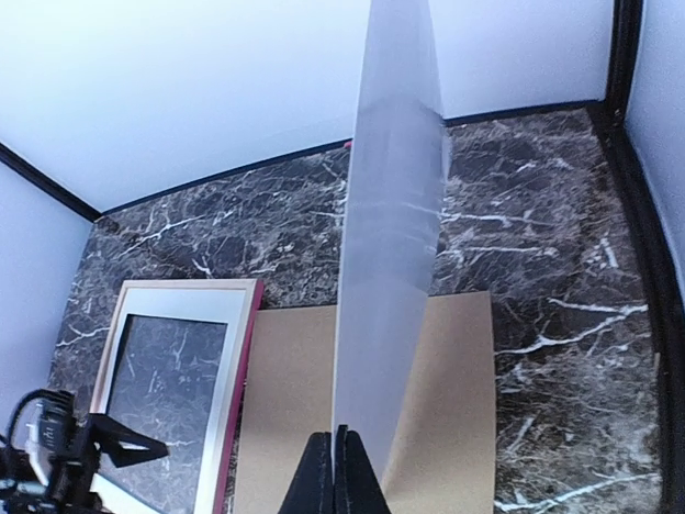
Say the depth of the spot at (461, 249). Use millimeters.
Around 428 mm.
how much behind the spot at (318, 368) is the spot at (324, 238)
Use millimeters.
Around 86 mm.
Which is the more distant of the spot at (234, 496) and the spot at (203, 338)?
The spot at (203, 338).
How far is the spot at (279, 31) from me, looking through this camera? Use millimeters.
Around 426 mm.
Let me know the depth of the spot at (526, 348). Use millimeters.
Around 351 mm.
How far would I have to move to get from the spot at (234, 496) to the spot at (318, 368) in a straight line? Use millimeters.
Around 206 mm.
